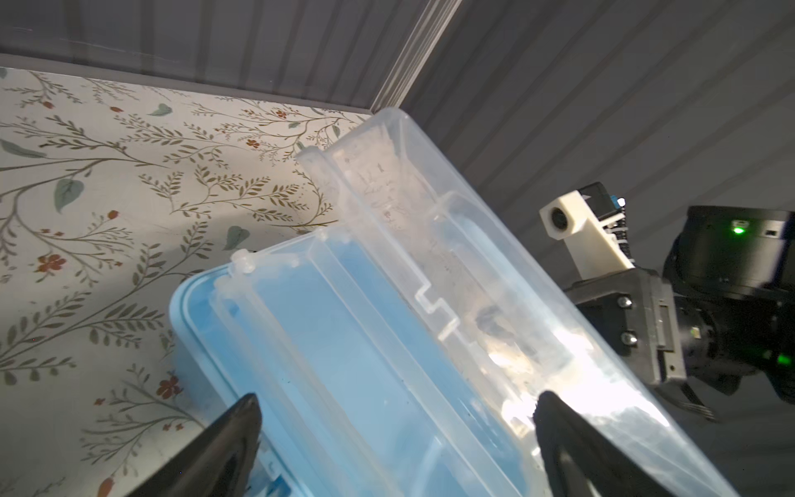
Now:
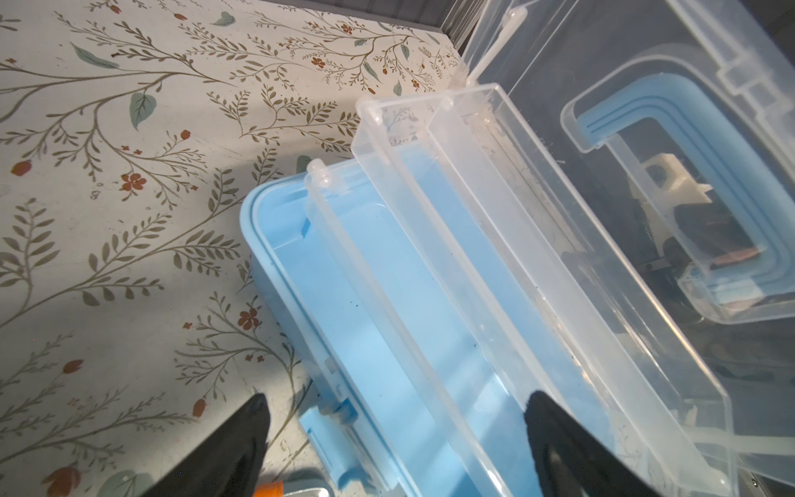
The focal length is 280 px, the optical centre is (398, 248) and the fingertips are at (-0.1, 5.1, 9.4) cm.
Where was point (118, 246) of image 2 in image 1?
[26, 327]
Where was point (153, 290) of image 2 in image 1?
[63, 369]
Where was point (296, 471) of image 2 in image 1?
out of view
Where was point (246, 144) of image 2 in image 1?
[176, 219]
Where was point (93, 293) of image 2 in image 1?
out of view
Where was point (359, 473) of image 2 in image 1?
out of view
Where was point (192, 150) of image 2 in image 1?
[119, 229]
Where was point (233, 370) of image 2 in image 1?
[148, 442]
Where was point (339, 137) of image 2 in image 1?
[271, 207]
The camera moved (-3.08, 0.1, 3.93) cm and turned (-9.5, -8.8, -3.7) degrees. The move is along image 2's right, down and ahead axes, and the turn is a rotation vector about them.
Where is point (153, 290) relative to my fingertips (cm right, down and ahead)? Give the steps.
In image 1: (63, 369)
Lens distortion: small
Without the rotation = (63, 369) rotated by (9.5, 8.8, 3.7) degrees = (159, 288)
Parallax in x = 159 - 153 = 6 px, too small to triangulate
Depth by eye ≈ 16.9 cm
Right of the camera = (x - centre x) · depth / focal length = (153 - 398) · 16.9 / 280 = -14.8 cm
Down from the camera = (y - centre y) · depth / focal length = (290 - 248) · 16.9 / 280 = 2.5 cm
Offset = (right, down, depth) - fingertips = (-14.8, 2.5, 16.9) - (-0.1, 5.1, 9.4) = (-14.7, -2.6, 7.5) cm
Is that point where the fingertips would close? no
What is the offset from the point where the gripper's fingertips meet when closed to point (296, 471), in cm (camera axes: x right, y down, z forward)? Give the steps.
In image 1: out of view, so can't triangulate
Depth by eye ≈ 16.8 cm
Right of the camera ≈ -6.1 cm
Down from the camera ≈ 12.6 cm
Offset = (right, down, depth) - fingertips = (-6.1, 12.6, 16.8) - (-0.1, 5.1, 9.4) = (-6.0, 7.5, 7.4) cm
Is that point where the fingertips would close? no
